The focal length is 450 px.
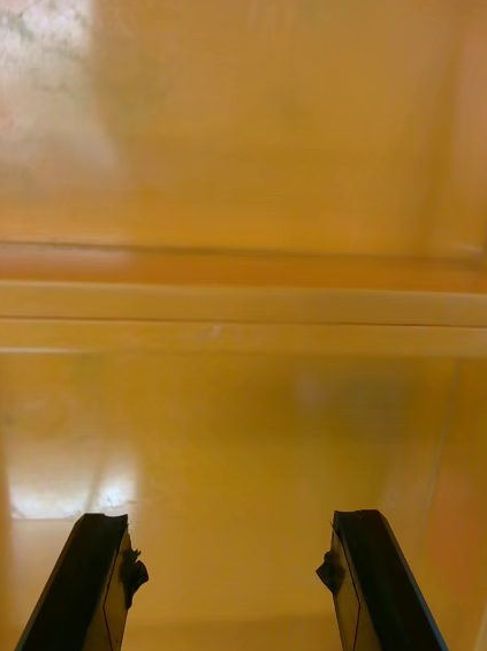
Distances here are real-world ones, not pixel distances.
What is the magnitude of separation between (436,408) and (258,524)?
0.14 metres

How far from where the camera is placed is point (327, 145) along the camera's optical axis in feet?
0.76

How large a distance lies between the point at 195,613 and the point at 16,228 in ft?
0.92

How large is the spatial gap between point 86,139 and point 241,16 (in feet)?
0.31

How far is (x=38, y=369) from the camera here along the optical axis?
9.92 inches

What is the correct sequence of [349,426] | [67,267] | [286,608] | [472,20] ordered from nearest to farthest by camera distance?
[67,267] < [472,20] < [349,426] < [286,608]

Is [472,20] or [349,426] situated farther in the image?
[349,426]

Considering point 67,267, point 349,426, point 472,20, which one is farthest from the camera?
point 349,426

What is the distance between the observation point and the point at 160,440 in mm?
274

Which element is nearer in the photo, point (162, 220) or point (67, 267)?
point (67, 267)

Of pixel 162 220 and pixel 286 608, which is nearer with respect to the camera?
pixel 162 220

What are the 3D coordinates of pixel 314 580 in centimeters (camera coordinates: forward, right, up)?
(32.3, 5.0, -18.0)

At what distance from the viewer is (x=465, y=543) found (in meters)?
0.28

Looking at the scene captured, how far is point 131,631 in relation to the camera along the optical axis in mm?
320

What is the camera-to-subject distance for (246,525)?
0.30 meters

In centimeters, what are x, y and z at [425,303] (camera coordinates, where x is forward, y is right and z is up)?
(19.6, 7.8, 1.0)

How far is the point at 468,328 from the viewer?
7.95 inches

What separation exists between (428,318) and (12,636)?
0.34 meters

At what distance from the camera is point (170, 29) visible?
0.678ft

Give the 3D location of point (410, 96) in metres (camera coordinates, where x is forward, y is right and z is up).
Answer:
(0.228, 0.085, 0.117)

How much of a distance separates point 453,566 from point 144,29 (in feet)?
1.17

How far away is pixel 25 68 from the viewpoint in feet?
0.67

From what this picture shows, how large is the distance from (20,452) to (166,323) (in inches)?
5.90
